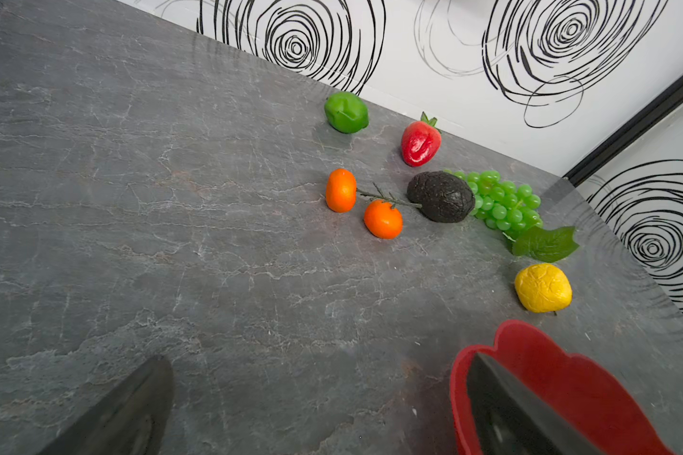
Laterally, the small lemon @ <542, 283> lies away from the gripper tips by 254mm to the right.
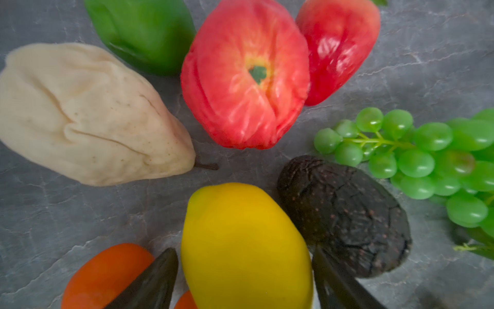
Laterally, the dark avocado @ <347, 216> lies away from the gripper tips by 54mm to the right.
